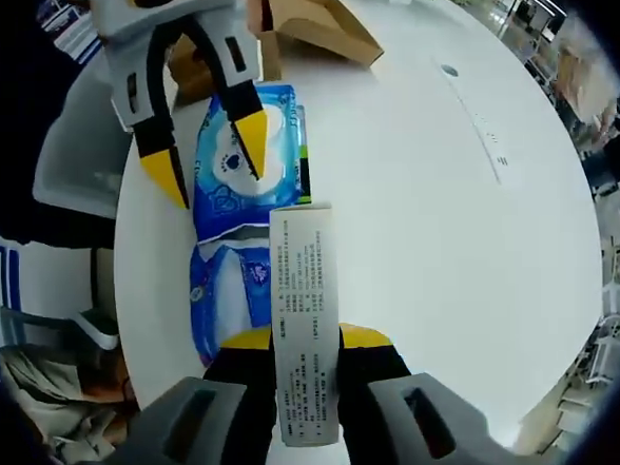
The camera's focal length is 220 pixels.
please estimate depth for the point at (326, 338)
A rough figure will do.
0.09 meters.
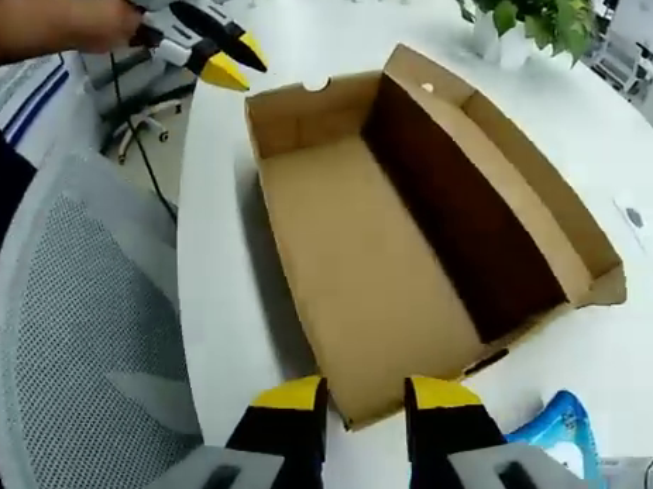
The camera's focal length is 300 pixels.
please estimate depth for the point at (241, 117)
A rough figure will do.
0.40 meters.
